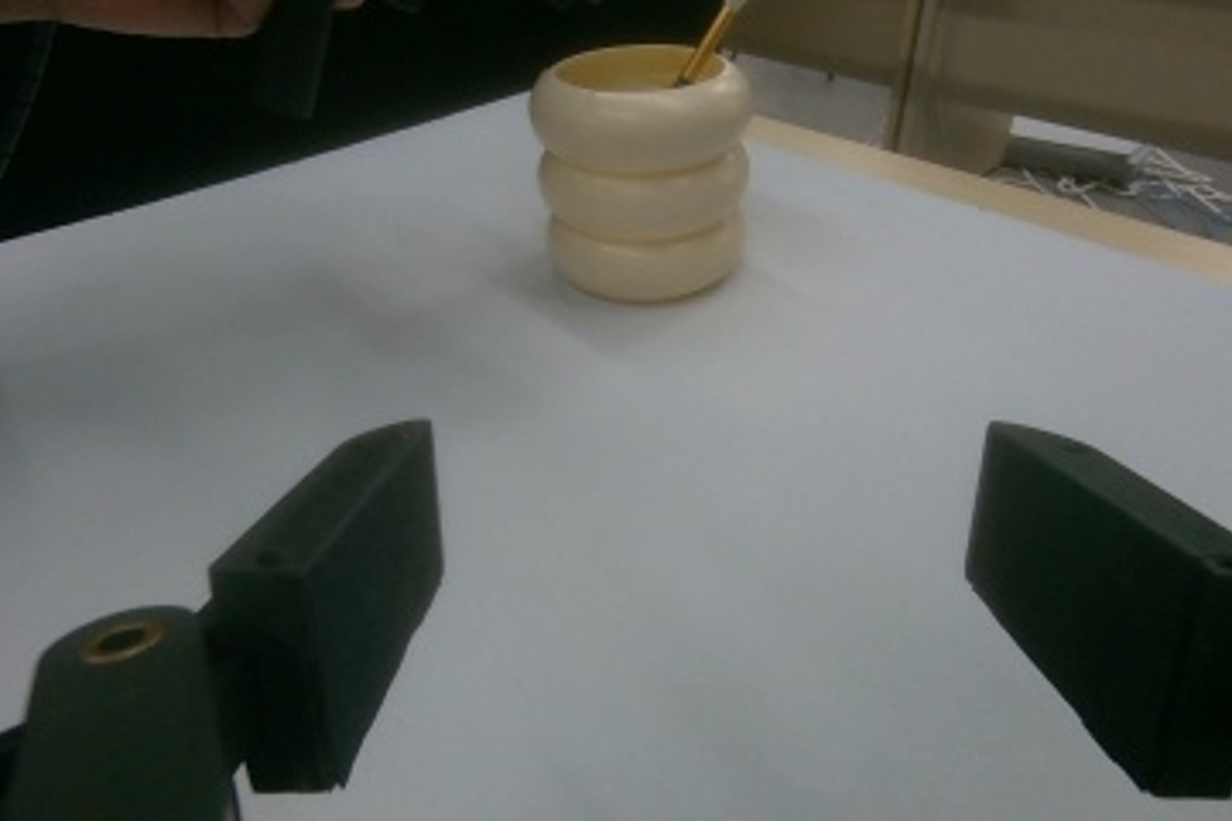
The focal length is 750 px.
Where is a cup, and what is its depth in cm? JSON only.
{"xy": [645, 162], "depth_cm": 31.7}
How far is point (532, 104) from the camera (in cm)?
33.7
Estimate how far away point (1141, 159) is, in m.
2.072
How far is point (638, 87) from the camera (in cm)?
37.7
